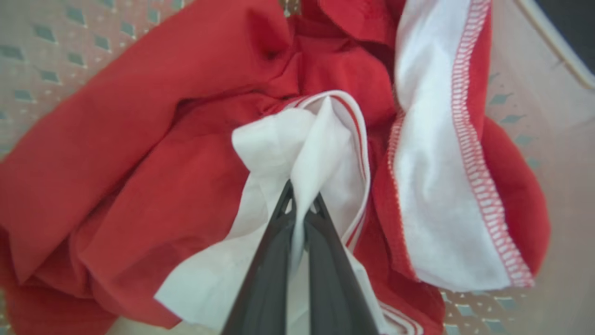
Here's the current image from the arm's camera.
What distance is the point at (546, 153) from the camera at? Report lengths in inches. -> 4.2 inches
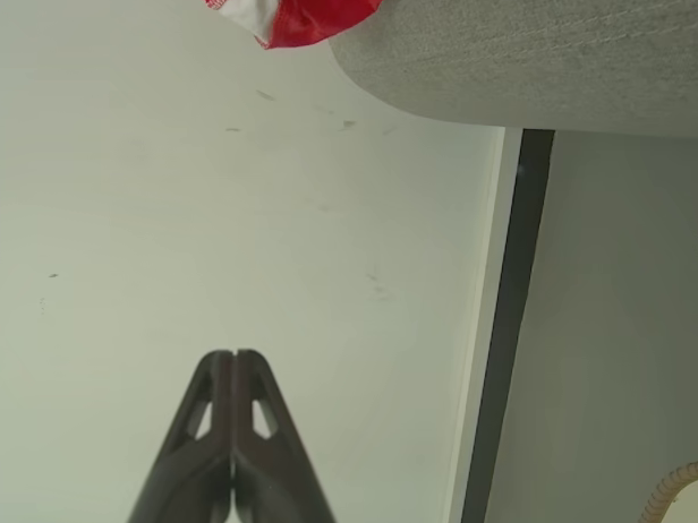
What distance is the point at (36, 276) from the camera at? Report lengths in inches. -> 22.8 inches
